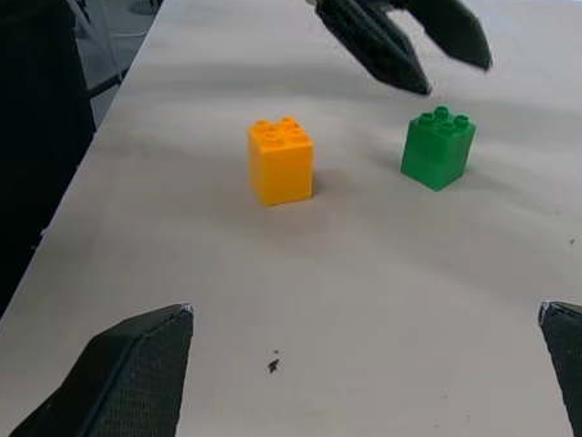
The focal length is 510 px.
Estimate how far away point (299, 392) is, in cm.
20.9
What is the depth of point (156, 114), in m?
0.382
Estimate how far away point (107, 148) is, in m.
0.339
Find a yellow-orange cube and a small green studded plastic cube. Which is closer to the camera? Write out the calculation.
Yellow-orange cube: pixel (281, 148), depth ≈ 28.5 cm
Small green studded plastic cube: pixel (438, 141), depth ≈ 31.5 cm
Compare the depths: 28.5 < 31.5
Answer: yellow-orange cube
